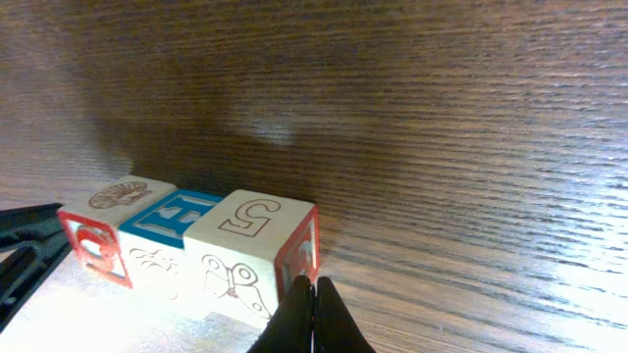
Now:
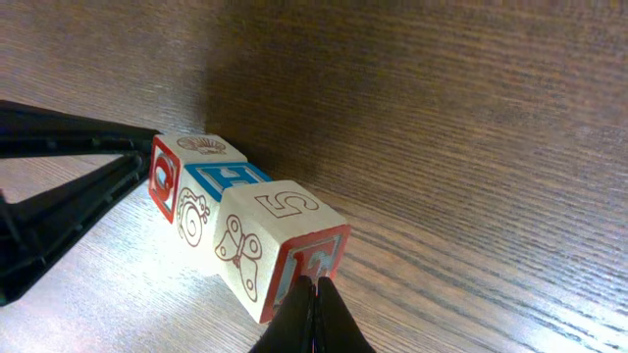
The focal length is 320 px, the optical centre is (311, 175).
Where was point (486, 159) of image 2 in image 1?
[337, 114]
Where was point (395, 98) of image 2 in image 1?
[222, 69]
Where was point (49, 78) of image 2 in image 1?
out of view
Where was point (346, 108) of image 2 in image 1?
[184, 95]
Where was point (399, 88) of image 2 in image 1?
[221, 56]
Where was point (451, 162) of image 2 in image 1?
[305, 127]
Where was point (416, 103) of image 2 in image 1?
[244, 68]
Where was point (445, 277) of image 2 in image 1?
[350, 257]
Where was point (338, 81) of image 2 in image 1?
[164, 68]
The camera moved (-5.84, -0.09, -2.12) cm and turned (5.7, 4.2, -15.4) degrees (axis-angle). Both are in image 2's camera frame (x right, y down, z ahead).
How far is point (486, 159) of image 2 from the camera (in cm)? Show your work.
Match in image 1: (337, 114)
Lens distortion: small
Corrected for the turn = (337, 114) rotated by (-5.7, -4.2, 15.4) degrees = (324, 152)
Disparity in x = 324 - 486 = -162 px
Pixels from centre = 324 - 311 = 13 px
Depth = (focal length * move right - pixels from centre * move ahead) / disparity = (320 * (-5.84) - 13 * (-2.12)) / (-162) = (-1868.8 - (-27.56)) / (-162) = -1841.24 / (-162) = 11.4 cm
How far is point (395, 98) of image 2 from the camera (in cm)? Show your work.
Match in image 1: (222, 69)
Lens distortion: small
Corrected for the turn = (222, 69) rotated by (-5.7, -4.2, 15.4) degrees = (227, 79)
Disparity in x = 227 - 395 = -168 px
Pixels from centre = 227 - 311 = -84 px
Depth = (focal length * move right - pixels from centre * move ahead) / disparity = (320 * (-5.84) - (-84) * (-2.12)) / (-168) = (-1868.8 - 178.08) / (-168) = -2046.88 / (-168) = 12.2 cm
